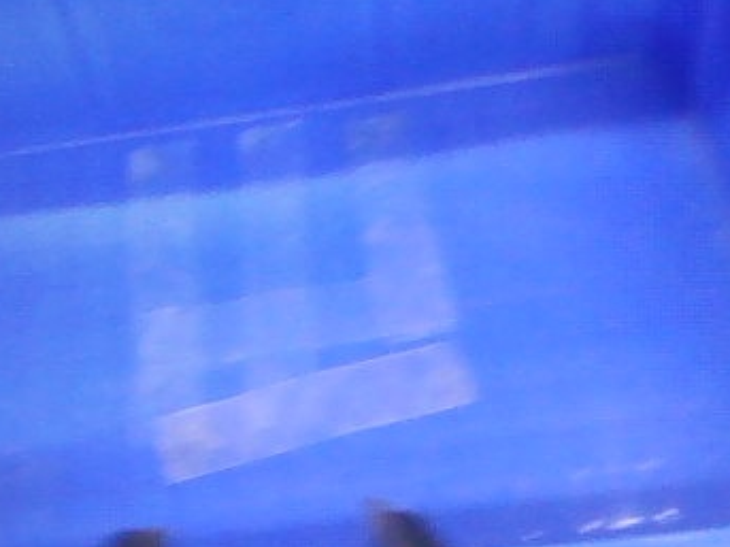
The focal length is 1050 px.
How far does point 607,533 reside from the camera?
0.375 meters

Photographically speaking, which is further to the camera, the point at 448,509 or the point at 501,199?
the point at 501,199

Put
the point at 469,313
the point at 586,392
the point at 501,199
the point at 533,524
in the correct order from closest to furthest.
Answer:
the point at 533,524
the point at 586,392
the point at 469,313
the point at 501,199

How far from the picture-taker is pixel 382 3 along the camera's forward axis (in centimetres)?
47.0

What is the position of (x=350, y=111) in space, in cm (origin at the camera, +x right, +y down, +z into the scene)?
(-0.8, -7.8, 50.9)

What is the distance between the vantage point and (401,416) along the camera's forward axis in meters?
0.413

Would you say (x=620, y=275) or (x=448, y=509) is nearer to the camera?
(x=448, y=509)

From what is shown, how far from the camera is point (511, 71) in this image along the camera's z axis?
20.19 inches

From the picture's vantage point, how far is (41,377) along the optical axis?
0.431 meters

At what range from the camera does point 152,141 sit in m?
0.506

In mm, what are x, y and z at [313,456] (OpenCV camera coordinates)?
(-20, 71, 405)

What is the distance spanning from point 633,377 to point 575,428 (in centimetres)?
3.2

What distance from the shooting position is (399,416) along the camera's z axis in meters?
0.413

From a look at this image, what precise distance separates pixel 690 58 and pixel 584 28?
1.91 inches

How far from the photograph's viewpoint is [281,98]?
1.657 ft

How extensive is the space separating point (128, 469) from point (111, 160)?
166mm

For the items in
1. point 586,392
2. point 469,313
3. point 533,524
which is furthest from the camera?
point 469,313

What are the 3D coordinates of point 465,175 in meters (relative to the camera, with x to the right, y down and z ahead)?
(0.045, -0.044, 0.483)

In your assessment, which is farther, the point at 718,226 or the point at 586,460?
the point at 718,226

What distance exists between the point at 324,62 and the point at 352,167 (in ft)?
0.165

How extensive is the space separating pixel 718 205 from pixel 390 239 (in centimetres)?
13.6

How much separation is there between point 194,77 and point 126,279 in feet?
0.332

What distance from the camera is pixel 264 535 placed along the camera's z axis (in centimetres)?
38.6
